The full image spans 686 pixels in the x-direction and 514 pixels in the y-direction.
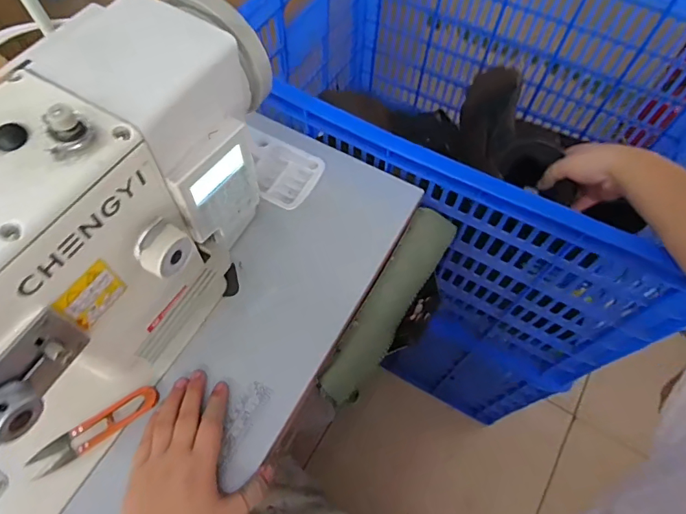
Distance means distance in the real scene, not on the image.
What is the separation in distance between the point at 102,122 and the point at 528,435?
1.264 m

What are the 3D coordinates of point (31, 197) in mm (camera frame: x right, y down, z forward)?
(-183, -35, 273)

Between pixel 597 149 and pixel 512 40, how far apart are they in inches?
14.77

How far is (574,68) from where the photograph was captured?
827 millimetres

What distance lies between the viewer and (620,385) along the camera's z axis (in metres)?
1.152

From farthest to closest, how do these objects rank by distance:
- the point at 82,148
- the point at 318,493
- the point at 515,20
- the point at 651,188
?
the point at 515,20 > the point at 318,493 > the point at 651,188 > the point at 82,148

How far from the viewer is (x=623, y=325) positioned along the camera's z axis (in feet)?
1.951

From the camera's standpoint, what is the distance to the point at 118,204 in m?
0.318

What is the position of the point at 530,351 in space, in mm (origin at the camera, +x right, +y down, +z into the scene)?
(305, 154, 772)

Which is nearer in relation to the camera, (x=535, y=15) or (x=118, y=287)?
(x=118, y=287)

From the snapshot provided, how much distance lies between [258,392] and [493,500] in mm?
1046

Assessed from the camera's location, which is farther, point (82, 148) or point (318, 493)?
point (318, 493)

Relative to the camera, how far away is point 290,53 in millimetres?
741

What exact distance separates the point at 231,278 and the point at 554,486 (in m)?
1.127

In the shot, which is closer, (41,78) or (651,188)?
(41,78)

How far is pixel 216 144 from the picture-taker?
0.368 meters

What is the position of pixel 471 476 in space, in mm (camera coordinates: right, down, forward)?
(339, 579, 1245)

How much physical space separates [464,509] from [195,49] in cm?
127.6

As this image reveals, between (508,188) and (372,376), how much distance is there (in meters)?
0.866

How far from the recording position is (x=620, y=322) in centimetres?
59.2

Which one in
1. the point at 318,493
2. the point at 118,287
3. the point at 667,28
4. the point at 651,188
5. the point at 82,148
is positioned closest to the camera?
the point at 82,148

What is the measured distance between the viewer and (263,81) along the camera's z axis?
0.412 metres

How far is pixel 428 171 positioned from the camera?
0.533m
